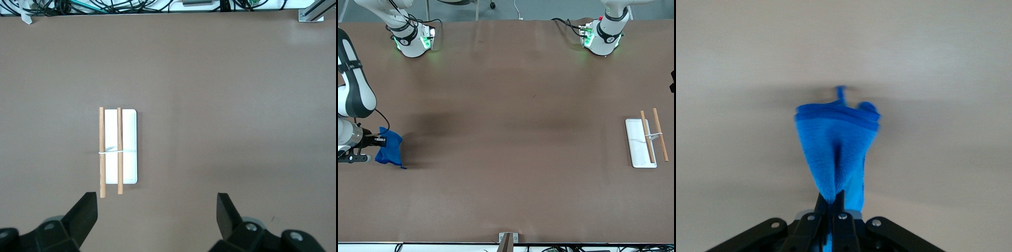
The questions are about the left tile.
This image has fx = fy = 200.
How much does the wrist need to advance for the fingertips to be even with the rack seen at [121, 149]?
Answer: Approximately 39.6 cm.
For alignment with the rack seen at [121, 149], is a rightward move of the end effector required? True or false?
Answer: False.
